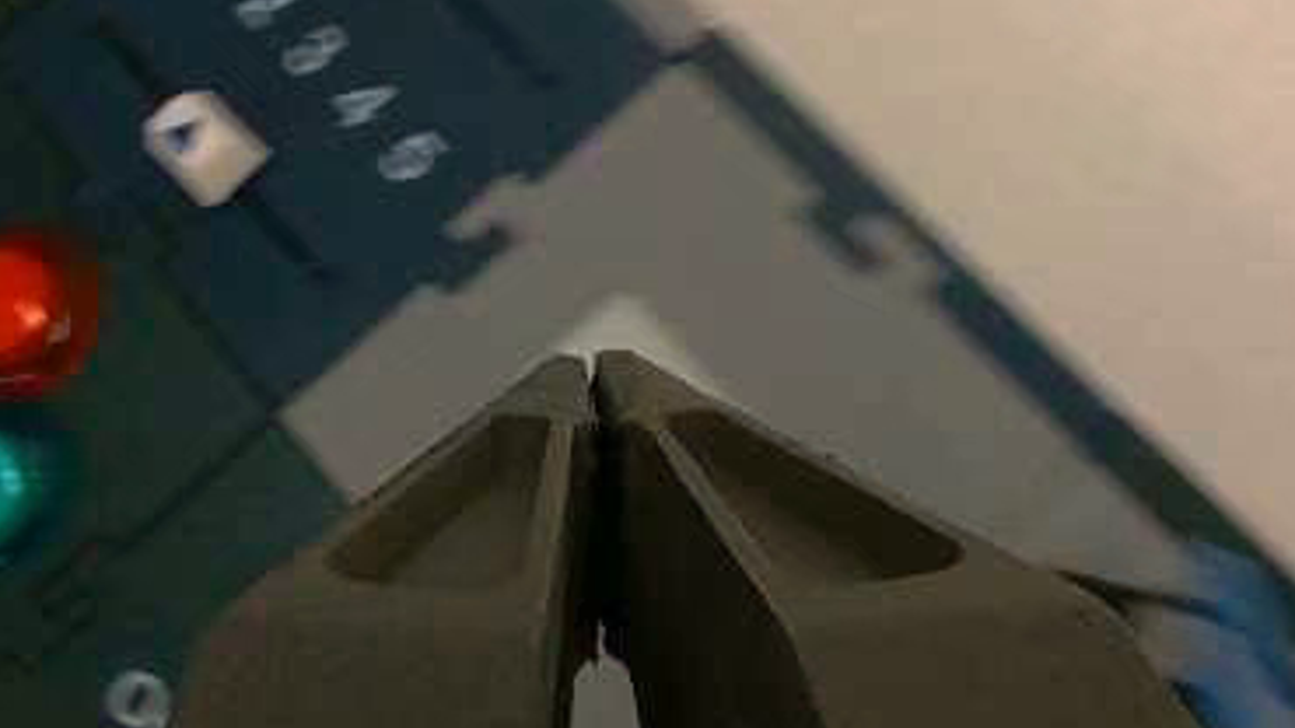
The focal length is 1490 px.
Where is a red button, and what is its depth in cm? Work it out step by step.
Position in the image: (19, 288)
Edge pixels: (17, 232), (17, 397)
Apparent size = 397 - 232 = 165 px
Actual size ~ 3.0 cm
Depth = focal length * actual size / apparent size = 1490 * 3.0 / 165 = 27.1 cm
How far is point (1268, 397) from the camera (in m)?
0.327
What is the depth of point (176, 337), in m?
0.276
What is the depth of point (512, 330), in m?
0.268
